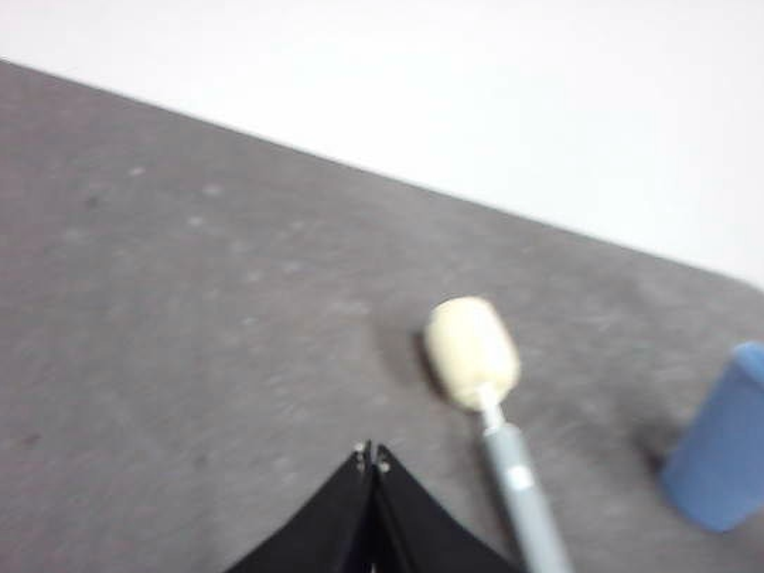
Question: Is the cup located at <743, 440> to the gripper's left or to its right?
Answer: Right, I think.

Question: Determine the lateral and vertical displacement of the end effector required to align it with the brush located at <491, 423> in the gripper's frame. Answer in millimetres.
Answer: In the gripper's frame, pointing the fingers straight at the brush located at <491, 423> calls for a shift of 76 millimetres to the right and 120 millimetres down.

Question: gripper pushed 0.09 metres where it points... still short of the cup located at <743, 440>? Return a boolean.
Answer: true

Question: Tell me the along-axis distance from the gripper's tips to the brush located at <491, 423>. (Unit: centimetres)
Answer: I'd say 24.4 centimetres.

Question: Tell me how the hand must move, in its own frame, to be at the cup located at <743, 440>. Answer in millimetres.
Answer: Using the gripper's own axes, the move from the fingertips to the cup located at <743, 440> is 227 millimetres to the right, 125 millimetres down and 233 millimetres forward.

